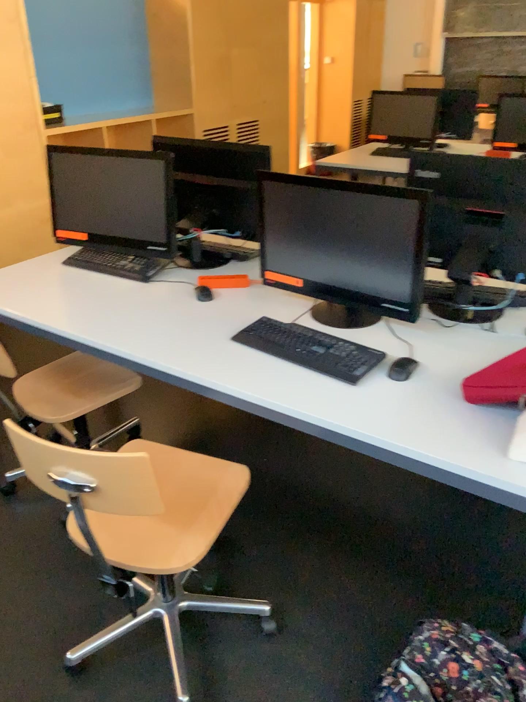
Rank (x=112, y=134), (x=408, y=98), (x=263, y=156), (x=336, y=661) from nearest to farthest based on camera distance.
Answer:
1. (x=336, y=661)
2. (x=263, y=156)
3. (x=112, y=134)
4. (x=408, y=98)

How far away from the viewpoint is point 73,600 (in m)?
1.81

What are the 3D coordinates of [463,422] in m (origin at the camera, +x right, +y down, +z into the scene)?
(0.48, 0.19, 1.39)

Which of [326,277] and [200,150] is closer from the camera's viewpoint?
[326,277]

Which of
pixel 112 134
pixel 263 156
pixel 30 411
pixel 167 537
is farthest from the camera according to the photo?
pixel 112 134

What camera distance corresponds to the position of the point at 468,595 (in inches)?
71.2

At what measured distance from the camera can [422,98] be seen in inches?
177

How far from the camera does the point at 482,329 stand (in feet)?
6.04

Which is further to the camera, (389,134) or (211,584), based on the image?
(389,134)

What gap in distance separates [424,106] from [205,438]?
333 cm

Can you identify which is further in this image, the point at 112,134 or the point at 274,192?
the point at 112,134

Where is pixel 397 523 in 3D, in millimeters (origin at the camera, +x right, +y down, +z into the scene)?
(485, 645, 2084)

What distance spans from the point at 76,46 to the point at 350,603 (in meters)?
4.30

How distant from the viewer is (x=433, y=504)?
85.2 inches

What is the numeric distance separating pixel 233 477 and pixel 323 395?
33 centimetres

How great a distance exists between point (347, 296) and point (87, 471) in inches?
43.0

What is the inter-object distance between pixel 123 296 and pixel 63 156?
662 millimetres

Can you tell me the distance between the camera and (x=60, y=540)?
2.05 meters

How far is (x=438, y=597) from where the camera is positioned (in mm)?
1797

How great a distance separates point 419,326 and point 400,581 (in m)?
0.82

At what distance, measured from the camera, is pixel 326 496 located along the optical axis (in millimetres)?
2229

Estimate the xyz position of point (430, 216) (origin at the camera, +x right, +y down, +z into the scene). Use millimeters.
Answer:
(570, -429, 1974)

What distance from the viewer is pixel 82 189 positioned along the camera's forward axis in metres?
2.32
